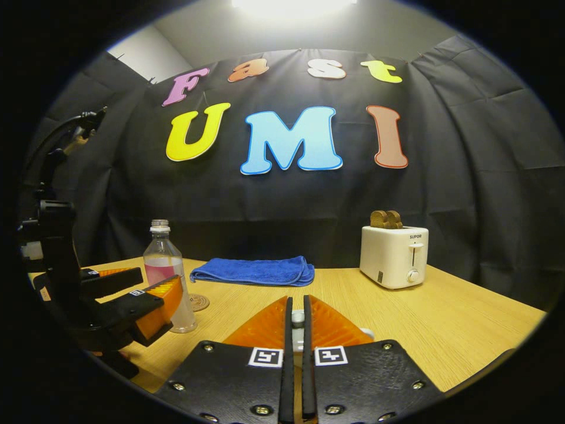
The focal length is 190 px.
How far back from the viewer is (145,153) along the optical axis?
72.1cm

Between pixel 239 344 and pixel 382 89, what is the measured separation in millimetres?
1071

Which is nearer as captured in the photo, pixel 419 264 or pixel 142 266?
pixel 419 264

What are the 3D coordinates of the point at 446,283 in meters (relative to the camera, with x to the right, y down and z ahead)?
(0.420, 0.208, 0.312)

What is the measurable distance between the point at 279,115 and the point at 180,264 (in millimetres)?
724

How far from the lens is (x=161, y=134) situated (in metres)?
0.724

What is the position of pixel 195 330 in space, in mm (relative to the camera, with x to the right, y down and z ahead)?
(-149, 219, 230)

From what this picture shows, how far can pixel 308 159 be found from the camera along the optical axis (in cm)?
64.6

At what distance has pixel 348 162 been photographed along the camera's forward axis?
625 millimetres

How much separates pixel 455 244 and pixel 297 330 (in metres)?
0.732

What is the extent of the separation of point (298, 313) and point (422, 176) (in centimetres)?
75.1

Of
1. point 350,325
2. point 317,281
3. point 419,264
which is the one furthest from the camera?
point 317,281

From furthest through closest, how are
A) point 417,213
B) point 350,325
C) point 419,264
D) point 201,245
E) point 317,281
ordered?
1. point 201,245
2. point 417,213
3. point 317,281
4. point 419,264
5. point 350,325

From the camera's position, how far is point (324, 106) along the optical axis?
0.668m

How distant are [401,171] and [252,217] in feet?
1.944

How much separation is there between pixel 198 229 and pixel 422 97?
49.51 inches

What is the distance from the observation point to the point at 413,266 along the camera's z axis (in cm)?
34.3

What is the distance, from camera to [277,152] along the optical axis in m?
0.666

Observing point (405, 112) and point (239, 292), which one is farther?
point (405, 112)

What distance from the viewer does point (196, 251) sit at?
702 mm

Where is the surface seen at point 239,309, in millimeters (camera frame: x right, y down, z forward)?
(-90, 221, 326)

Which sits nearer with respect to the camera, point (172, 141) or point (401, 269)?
point (401, 269)

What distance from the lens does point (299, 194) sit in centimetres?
64.5
